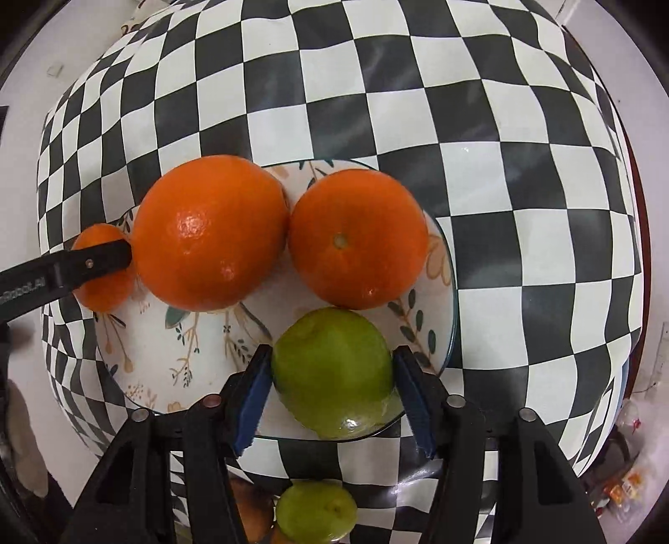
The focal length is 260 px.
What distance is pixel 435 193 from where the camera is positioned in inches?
5.27

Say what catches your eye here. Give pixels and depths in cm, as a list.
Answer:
- green fruit (332, 368): 9.0 cm
- black-and-white checkered cloth (481, 126): 11.3 cm

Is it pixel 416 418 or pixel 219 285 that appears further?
pixel 219 285

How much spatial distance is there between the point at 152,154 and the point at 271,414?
0.207 m

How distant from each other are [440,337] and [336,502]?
12.3cm

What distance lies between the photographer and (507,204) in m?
0.117

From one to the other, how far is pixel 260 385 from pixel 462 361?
10.4cm

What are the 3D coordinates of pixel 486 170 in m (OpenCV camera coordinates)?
(0.088, -0.066, 0.118)

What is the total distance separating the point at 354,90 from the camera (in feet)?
0.421

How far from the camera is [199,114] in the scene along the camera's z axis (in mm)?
135

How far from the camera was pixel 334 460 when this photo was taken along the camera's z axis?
137mm

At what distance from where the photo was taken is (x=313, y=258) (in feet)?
0.350

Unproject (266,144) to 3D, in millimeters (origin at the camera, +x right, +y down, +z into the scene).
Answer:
(-43, -89, 142)

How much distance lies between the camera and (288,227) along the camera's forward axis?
0.388 feet

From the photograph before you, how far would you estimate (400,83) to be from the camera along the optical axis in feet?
0.400

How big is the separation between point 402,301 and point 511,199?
0.088 meters

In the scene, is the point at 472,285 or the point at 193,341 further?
the point at 193,341

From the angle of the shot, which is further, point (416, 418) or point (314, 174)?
point (314, 174)
